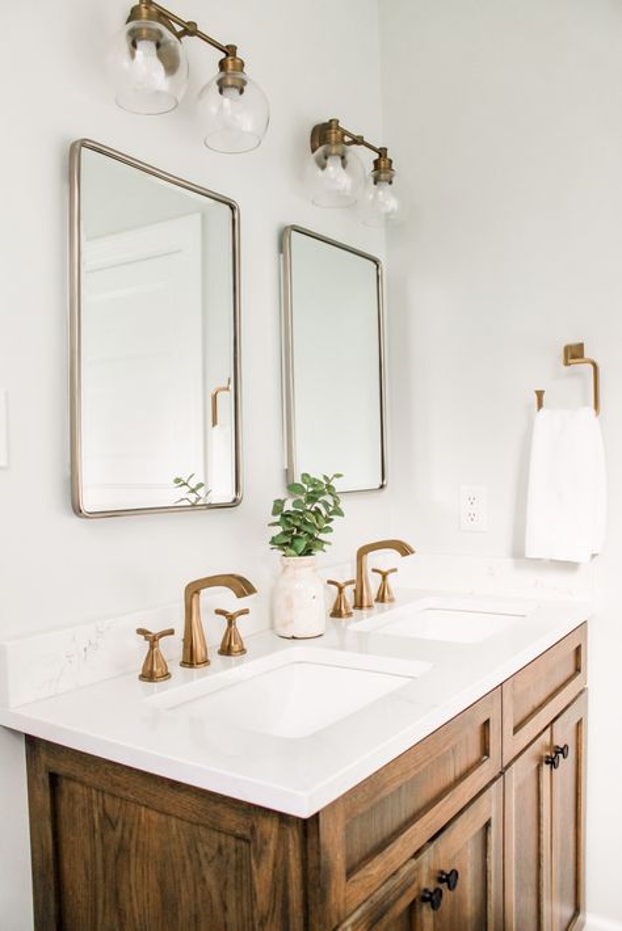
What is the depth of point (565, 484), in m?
1.77
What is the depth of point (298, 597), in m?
1.54
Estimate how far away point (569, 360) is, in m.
1.80
